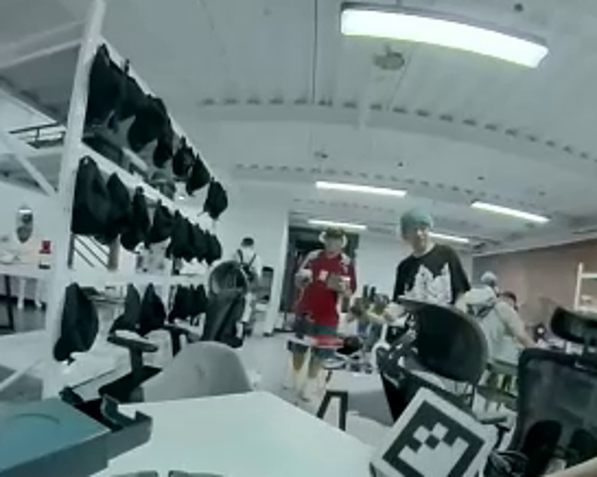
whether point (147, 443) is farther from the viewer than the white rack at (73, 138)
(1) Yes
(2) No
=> 2
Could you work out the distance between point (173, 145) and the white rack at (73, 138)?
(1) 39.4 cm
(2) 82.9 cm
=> 2
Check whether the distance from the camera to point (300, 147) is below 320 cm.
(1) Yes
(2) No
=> 2
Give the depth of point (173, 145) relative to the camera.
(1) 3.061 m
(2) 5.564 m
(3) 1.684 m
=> 3
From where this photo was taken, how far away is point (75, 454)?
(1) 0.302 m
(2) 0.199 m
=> 1
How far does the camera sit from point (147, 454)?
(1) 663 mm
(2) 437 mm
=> 2
